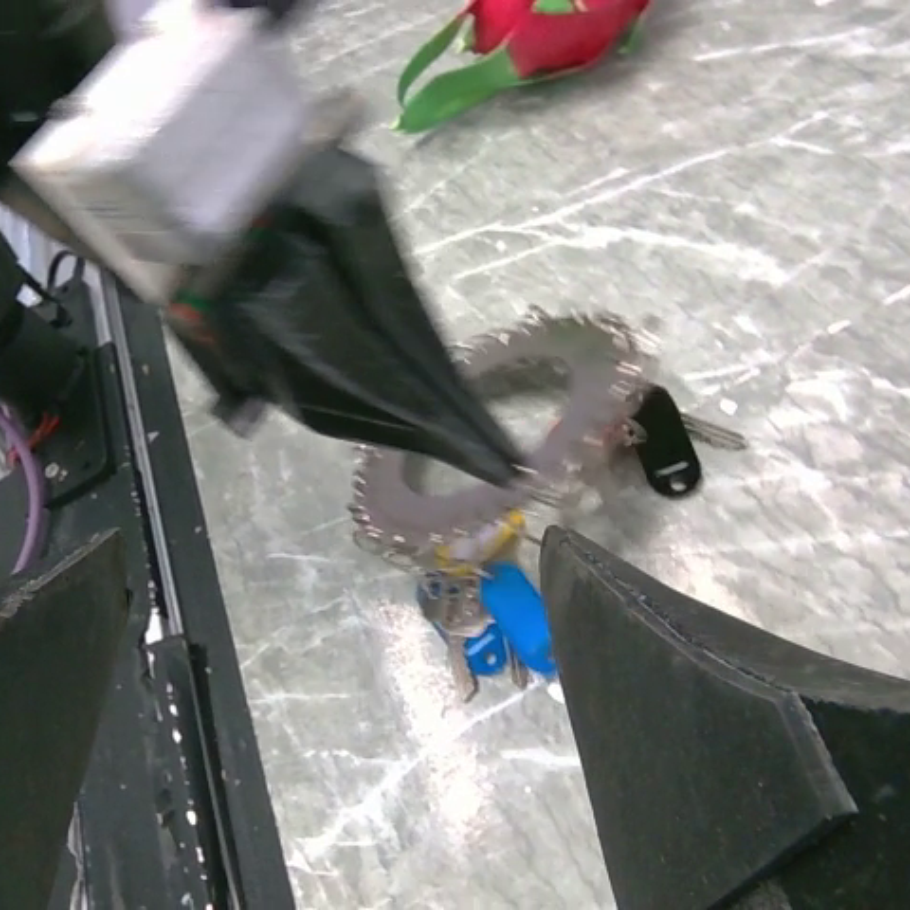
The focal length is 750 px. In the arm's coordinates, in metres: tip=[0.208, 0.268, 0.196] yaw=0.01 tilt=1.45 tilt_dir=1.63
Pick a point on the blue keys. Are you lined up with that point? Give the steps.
Blue keys: at (505, 617)
Going straight down, the gripper lands at: (544, 728)
Offset right in the picture ~ -0.007 m
Offset up in the picture ~ 0.040 m
Picture right, in the arm's axes = (cos(yaw), sin(yaw)) = (cos(0.01), sin(0.01)) = (1.000, 0.010)
Picture up, in the arm's axes = (-sin(yaw), cos(yaw)) = (-0.010, 1.000)
Move = offset right * picture right + offset up * picture up = -0.007 * (1.000, 0.010) + 0.040 * (-0.010, 1.000) = (-0.007, 0.040) m
Goal = tip + move = (0.208, 0.268) + (-0.007, 0.040) = (0.201, 0.308) m
Distance to move = sqrt((-0.007)**2 + 0.040**2) = 0.041 m
Lined up (within 0.02 m)? 0.041 >= 0.02, so no
